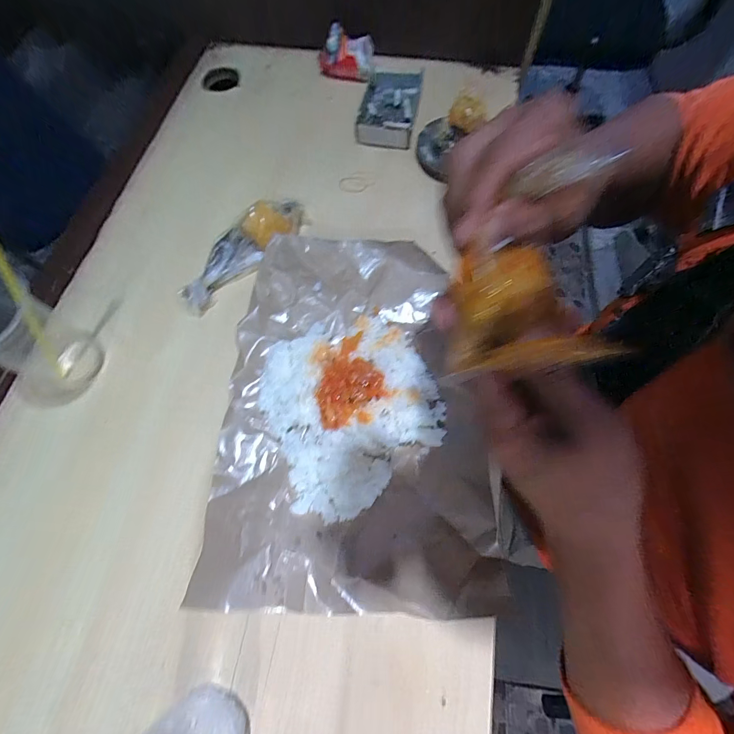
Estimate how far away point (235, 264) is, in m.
0.394
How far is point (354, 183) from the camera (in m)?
0.492
